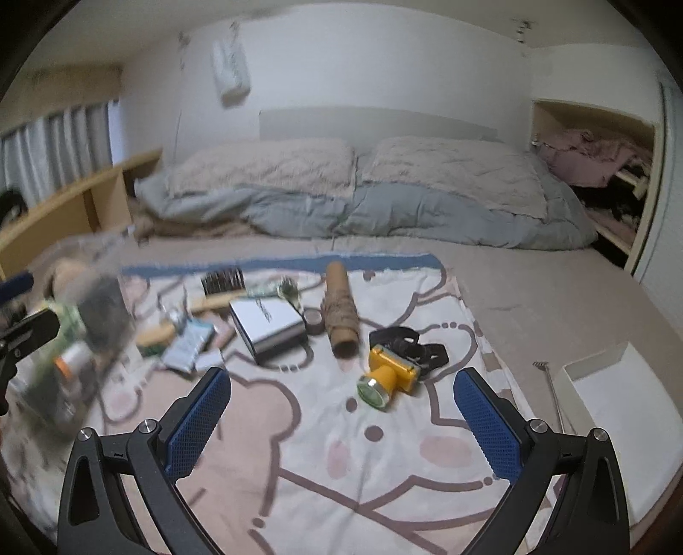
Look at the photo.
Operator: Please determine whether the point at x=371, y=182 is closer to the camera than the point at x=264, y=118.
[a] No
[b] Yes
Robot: b
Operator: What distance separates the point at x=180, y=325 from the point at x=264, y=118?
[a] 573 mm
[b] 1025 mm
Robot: b
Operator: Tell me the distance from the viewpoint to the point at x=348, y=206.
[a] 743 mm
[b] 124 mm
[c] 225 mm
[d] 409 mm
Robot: a
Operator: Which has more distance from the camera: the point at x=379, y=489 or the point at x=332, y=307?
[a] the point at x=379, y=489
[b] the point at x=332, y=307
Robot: b
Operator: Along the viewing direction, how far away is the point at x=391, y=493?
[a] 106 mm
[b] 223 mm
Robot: b
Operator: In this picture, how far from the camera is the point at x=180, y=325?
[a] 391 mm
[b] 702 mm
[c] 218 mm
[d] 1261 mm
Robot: a
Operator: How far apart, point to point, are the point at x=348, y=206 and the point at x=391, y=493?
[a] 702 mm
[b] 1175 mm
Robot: a
